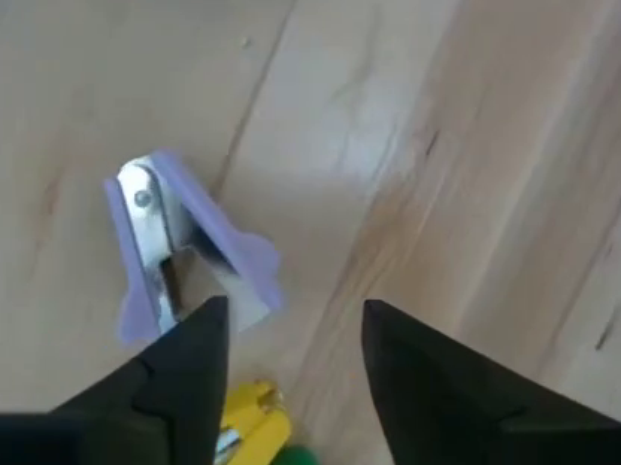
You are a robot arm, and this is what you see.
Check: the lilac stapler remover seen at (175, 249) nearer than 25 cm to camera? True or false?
True
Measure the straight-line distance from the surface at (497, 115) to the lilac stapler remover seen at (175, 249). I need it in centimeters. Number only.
10
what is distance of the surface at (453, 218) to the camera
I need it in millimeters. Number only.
156
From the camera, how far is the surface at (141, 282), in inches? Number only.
5
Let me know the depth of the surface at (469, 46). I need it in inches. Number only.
6
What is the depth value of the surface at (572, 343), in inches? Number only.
7
